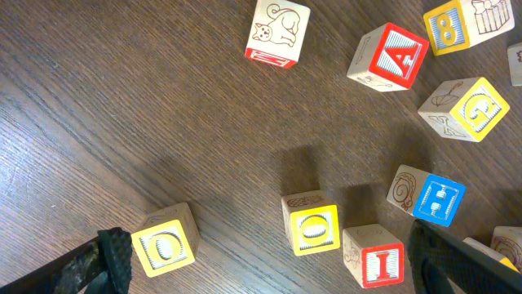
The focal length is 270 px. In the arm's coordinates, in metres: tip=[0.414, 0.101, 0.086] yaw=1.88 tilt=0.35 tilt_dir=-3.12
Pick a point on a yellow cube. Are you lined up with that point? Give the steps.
Yellow cube: at (311, 216)
Where the gripper would land: (245, 178)
Error right in the picture ~ 0.039 m
Error up in the picture ~ -0.018 m
Picture right, in the arm's axes = (cos(yaw), sin(yaw)) = (cos(1.88), sin(1.88)) = (-0.304, 0.953)
Picture up, in the arm's axes = (-sin(yaw), cos(yaw)) = (-0.953, -0.304)
Move = error right * picture right + error up * picture up = 0.039 * (-0.304, 0.953) + (-0.018) * (-0.953, -0.304) = (0.005, 0.043) m
Goal = tip + move = (0.414, 0.101) + (0.005, 0.043) = (0.419, 0.144) m
Distance to move = sqrt(0.005**2 + 0.043**2) = 0.043 m
Lined up (within 0.02 m)? 0.043 >= 0.02, so no
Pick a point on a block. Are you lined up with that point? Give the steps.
Block: at (165, 237)
Where the gripper would land: (245, 178)
Error right in the picture ~ -0.050 m
Error up in the picture ~ -0.027 m
Picture right, in the arm's axes = (cos(yaw), sin(yaw)) = (cos(1.88), sin(1.88)) = (-0.304, 0.953)
Picture up, in the arm's axes = (-sin(yaw), cos(yaw)) = (-0.953, -0.304)
Move = error right * picture right + error up * picture up = -0.050 * (-0.304, 0.953) + (-0.027) * (-0.953, -0.304) = (0.041, -0.039) m
Goal = tip + move = (0.414, 0.101) + (0.041, -0.039) = (0.455, 0.062) m
Distance to move = sqrt(0.041**2 + (-0.039)**2) = 0.057 m
Lined up (within 0.02 m)? 0.057 >= 0.02, so no
